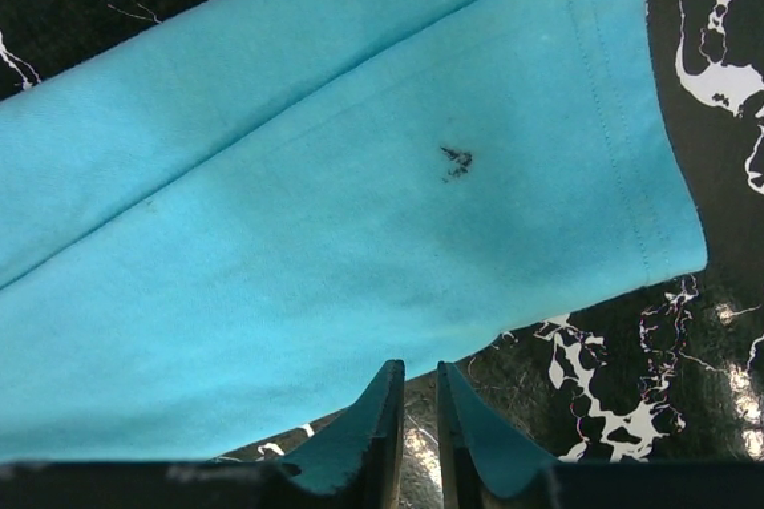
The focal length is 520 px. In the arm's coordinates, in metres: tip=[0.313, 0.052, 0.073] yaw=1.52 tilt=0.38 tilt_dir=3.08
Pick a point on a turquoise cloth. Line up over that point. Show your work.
Turquoise cloth: at (311, 182)
Where the gripper would land: (420, 281)
Error right in the picture ≈ -0.037 m
Error up in the picture ≈ 0.040 m
Picture right, in the arm's axes = (cos(yaw), sin(yaw)) = (cos(1.52), sin(1.52)) = (0.051, 0.999)
Picture up, in the arm's axes = (-sin(yaw), cos(yaw)) = (-0.999, 0.051)
Move = error right × picture right + error up × picture up = -0.037 × (0.051, 0.999) + 0.040 × (-0.999, 0.051) = (-0.042, -0.035) m
New position = tip + move = (0.313, 0.052) + (-0.042, -0.035) = (0.271, 0.017) m
Distance to move = √((-0.042)² + (-0.035)²) = 0.055 m
Lined up before moving (within 0.02 m)? 0.055 ≥ 0.02, so no
